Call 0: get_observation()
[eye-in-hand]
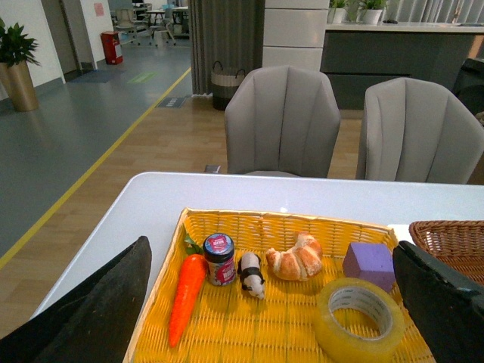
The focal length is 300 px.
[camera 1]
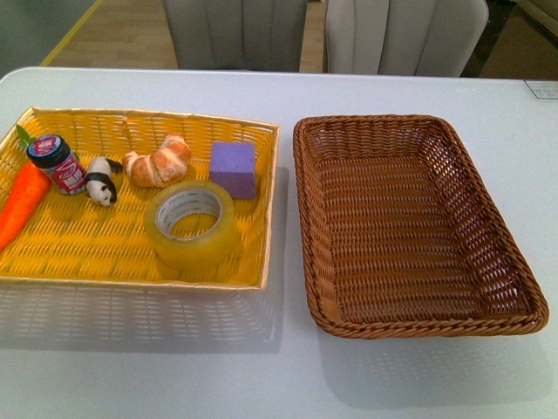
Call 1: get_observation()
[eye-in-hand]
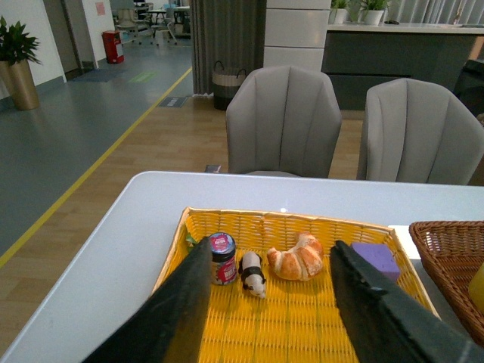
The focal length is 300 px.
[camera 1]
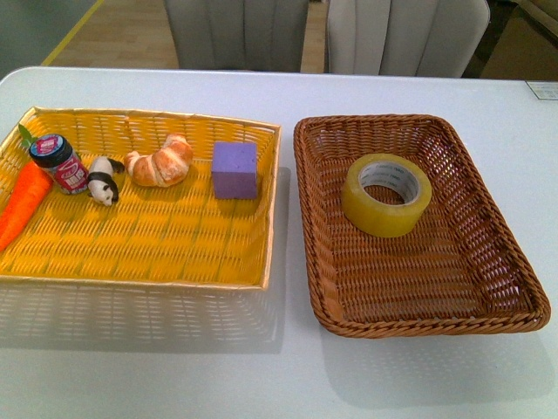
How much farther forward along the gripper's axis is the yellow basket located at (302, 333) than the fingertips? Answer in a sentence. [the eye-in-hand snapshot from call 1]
The approach depth from the fingertips to the yellow basket located at (302, 333) is about 7.3 inches.
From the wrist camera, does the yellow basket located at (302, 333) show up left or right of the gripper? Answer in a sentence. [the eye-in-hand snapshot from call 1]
To bring the tool in line with the yellow basket located at (302, 333), nudge it right.
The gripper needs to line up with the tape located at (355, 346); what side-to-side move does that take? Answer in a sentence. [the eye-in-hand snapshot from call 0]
In the left-right direction, the tape located at (355, 346) is displaced from the claw by 5.1 inches right.
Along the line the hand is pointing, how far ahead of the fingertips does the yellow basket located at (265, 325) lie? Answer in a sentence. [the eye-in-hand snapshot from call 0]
Along where the gripper points, the separation between its tips and the yellow basket located at (265, 325) is 7.8 inches.
